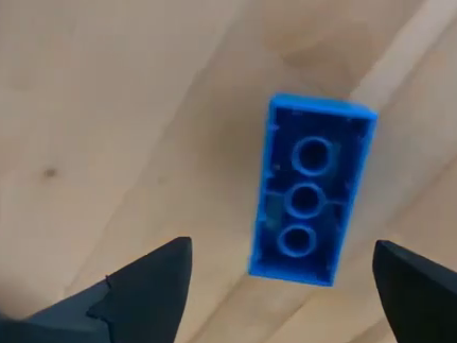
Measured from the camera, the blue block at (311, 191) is 5 inches away.
